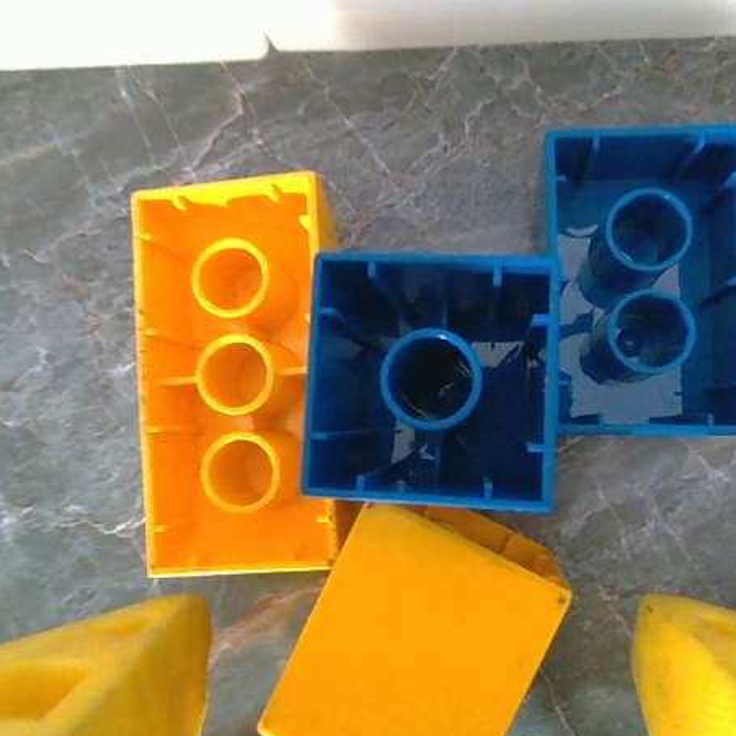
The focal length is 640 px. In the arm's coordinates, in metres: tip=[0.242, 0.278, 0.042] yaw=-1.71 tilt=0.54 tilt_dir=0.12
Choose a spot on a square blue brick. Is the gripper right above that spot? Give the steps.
Square blue brick: at (430, 381)
Where the gripper would land: (423, 626)
Gap right in the image ~ -0.001 m
Gap up in the image ~ 0.037 m
Image right, in the arm's axes = (cos(yaw), sin(yaw)) = (cos(-1.71), sin(-1.71)) = (-0.139, -0.990)
Image up, in the arm's axes = (-sin(yaw), cos(yaw)) = (0.990, -0.139)
Move = gap right * image right + gap up * image up = -0.001 * (-0.139, -0.990) + 0.037 * (0.990, -0.139) = (0.037, -0.004) m
Goal = tip + move = (0.242, 0.278) + (0.037, -0.004) = (0.279, 0.274) m
Distance to move = sqrt(0.037**2 + (-0.004)**2) = 0.037 m
Lined up (within 0.02 m)? 0.037 >= 0.02, so no
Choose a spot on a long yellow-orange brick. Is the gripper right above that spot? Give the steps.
Long yellow-orange brick: at (232, 376)
Where the gripper would land: (423, 626)
Gap right in the image ~ -0.035 m
Gap up in the image ~ 0.038 m
Image right, in the arm's axes = (cos(yaw), sin(yaw)) = (cos(-1.71), sin(-1.71)) = (-0.139, -0.990)
Image up, in the arm's axes = (-sin(yaw), cos(yaw)) = (0.990, -0.139)
Move = gap right * image right + gap up * image up = -0.035 * (-0.139, -0.990) + 0.038 * (0.990, -0.139) = (0.042, 0.029) m
Goal = tip + move = (0.242, 0.278) + (0.042, 0.029) = (0.284, 0.307) m
Distance to move = sqrt(0.042**2 + 0.029**2) = 0.051 m
Lined up (within 0.02 m)? 0.051 >= 0.02, so no
